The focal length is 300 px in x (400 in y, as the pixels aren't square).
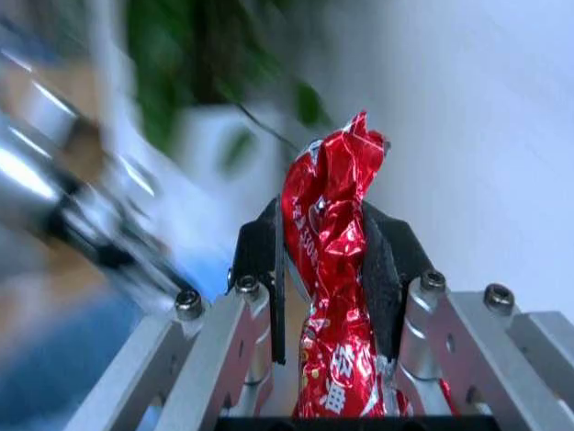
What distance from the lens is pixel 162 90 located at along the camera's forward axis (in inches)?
22.77

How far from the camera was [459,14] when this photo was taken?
0.685 m

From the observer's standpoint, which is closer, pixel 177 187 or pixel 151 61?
pixel 151 61

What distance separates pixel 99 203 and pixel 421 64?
2.530 feet

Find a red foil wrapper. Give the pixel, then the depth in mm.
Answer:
[327,298], 116 mm

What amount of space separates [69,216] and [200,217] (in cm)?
41.9

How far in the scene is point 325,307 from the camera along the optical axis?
11.6cm

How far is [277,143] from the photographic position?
84.4cm

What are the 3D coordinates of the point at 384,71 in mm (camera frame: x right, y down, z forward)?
(282, -312, 854)

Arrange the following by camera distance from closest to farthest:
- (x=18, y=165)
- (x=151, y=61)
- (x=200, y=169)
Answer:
(x=18, y=165)
(x=151, y=61)
(x=200, y=169)

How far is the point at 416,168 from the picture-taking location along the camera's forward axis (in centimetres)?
82.4

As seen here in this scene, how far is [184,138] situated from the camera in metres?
0.696

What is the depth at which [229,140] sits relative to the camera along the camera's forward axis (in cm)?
72.5

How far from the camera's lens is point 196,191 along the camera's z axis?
75.2cm

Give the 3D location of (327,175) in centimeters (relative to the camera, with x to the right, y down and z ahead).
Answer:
(1.7, -1.2, 12.1)

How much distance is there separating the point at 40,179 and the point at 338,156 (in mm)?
382

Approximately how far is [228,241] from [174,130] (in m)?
0.261
